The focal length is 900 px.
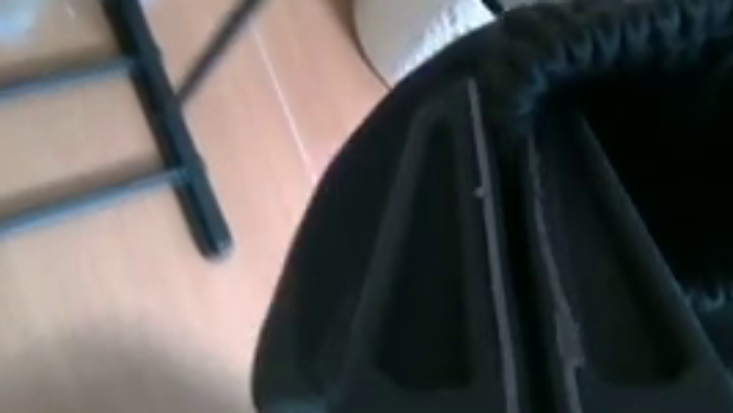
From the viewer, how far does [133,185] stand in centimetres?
120.2

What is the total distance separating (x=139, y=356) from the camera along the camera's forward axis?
115.5cm

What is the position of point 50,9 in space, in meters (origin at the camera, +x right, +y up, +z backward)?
(-0.423, 0.268, -1.229)

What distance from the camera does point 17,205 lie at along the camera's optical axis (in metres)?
1.139

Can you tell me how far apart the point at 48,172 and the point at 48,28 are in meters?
0.204

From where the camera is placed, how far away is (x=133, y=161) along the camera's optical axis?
1.218 m

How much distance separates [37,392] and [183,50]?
50.2cm

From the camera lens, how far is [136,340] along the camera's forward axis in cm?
115.9

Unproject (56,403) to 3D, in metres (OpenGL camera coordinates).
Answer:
(-0.363, -0.231, -1.102)

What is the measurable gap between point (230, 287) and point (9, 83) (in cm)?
38.6

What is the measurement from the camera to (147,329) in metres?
1.170

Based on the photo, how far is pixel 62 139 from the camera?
3.891 ft

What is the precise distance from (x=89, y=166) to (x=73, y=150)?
30 mm

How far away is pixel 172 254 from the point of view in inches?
47.59

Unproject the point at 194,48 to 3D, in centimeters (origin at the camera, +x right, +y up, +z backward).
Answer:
(-24.6, 23.1, -131.0)

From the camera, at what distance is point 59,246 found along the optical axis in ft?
3.771

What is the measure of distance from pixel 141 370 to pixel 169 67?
42.1cm
